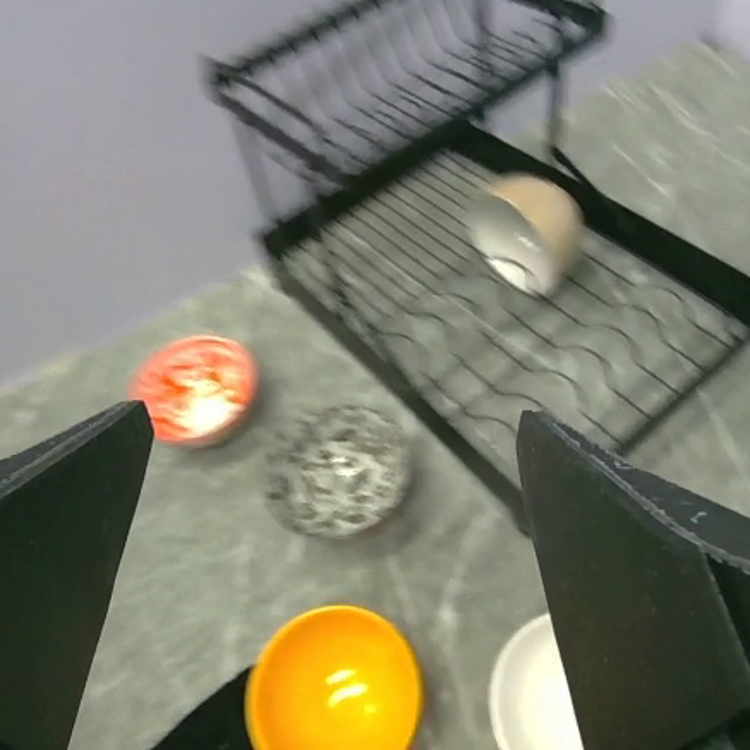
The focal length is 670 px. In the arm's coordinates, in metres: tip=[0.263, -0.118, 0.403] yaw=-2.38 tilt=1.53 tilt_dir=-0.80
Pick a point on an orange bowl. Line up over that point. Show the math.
Orange bowl: pixel (335, 682)
Where the gripper would land: (437, 712)
Gap right in the image ≈ -0.069 m
Gap up in the image ≈ 0.016 m
Image right, in the arm's axes = (cos(yaw), sin(yaw)) = (cos(-2.38), sin(-2.38)) = (-0.724, -0.690)
Image up, in the arm's axes = (-sin(yaw), cos(yaw)) = (0.690, -0.724)
Move = gap right · image right + gap up · image up = -0.069 · (-0.724, -0.690) + 0.016 · (0.690, -0.724) = (0.061, 0.036) m
Target = tip + move = (0.263, -0.118) + (0.061, 0.036) = (0.324, -0.082) m
Length of the move = √(0.061² + 0.036²) = 0.071 m
Lined up before the move (within 0.02 m)? 0.071 ≥ 0.02, so no
